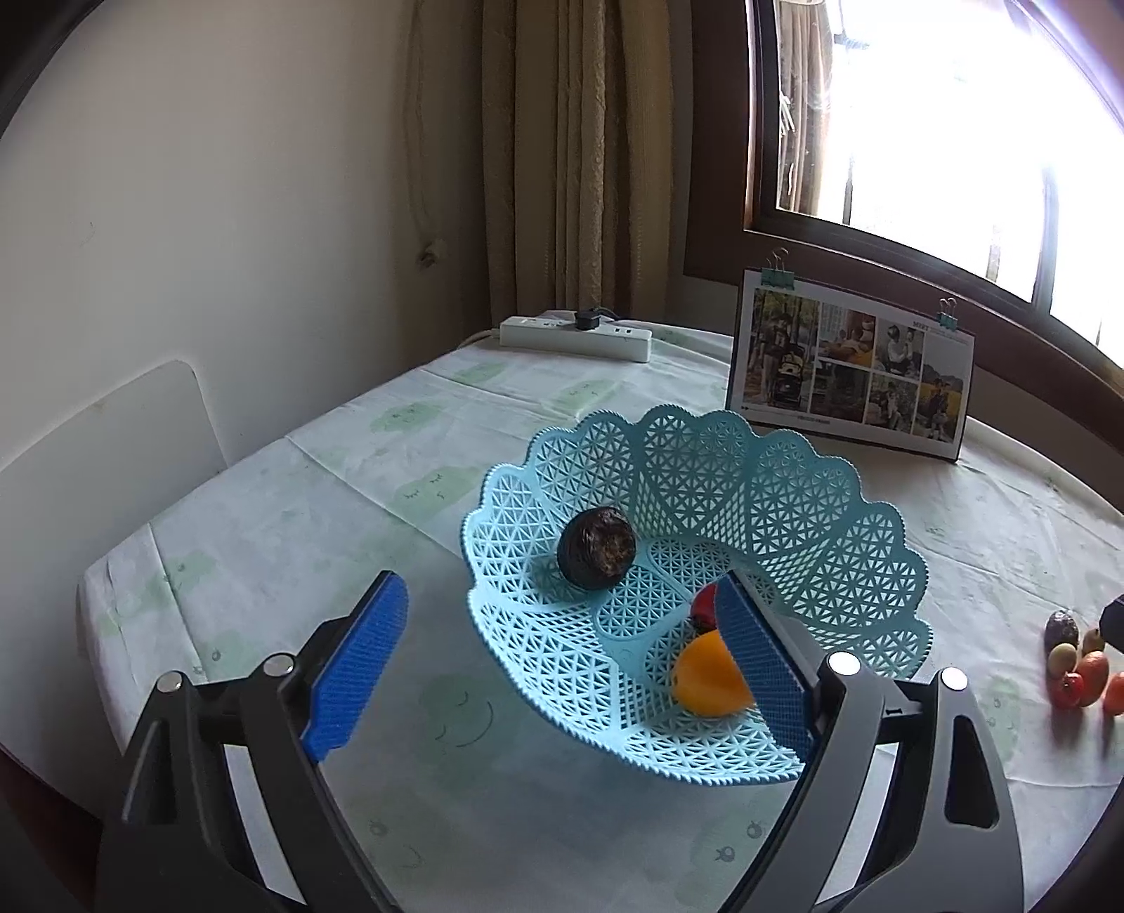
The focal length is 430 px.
With scissors working down from the picture's top, which of the dark round fruit at pixel 598,540 or the white power strip do they reach first? Answer: The white power strip.
Suppose you skip the white power strip except when it is nearer the camera than the dark round fruit at pixel 598,540. Do you skip the white power strip? Answer: Yes.
Pulled directly away from the camera, would the white power strip lead the way ahead of the dark round fruit at pixel 598,540? Answer: Yes.
